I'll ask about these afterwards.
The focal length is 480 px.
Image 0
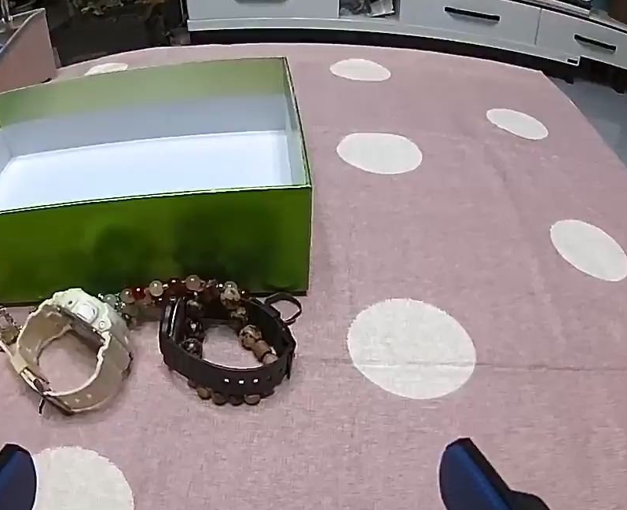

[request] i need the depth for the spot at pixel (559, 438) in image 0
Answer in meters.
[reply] 0.219 m
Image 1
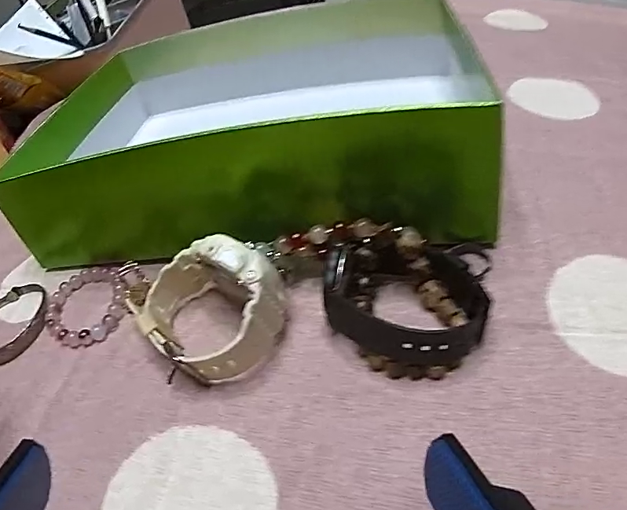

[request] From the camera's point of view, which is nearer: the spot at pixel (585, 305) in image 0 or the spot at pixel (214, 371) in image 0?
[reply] the spot at pixel (214, 371) in image 0
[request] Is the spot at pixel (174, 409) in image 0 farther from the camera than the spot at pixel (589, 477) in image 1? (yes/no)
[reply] yes
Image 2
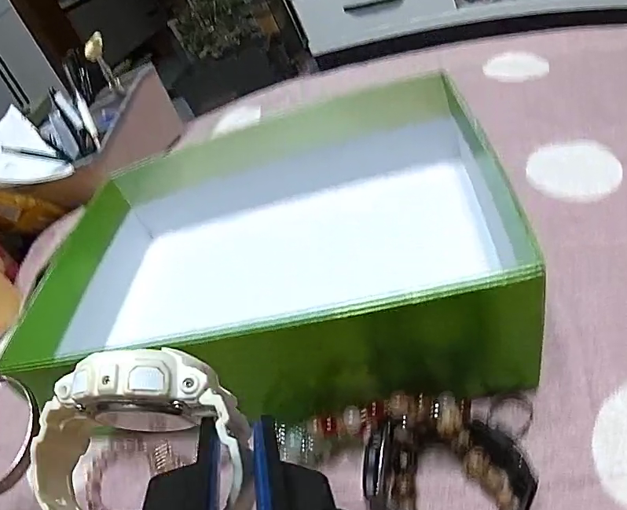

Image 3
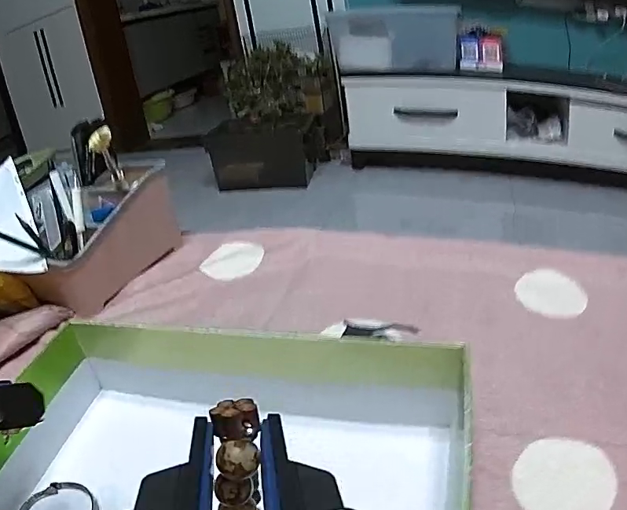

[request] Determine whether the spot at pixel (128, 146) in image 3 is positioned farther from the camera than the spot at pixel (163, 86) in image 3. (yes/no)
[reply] no
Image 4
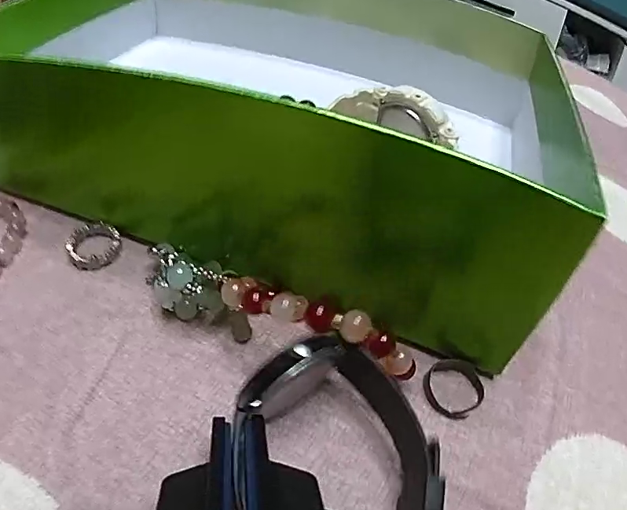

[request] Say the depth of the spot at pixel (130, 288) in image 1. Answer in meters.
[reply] 0.250 m
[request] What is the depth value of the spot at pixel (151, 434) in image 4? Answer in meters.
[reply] 0.128 m
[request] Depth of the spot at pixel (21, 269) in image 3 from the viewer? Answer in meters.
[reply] 0.405 m
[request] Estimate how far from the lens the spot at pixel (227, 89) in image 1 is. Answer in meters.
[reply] 0.397 m
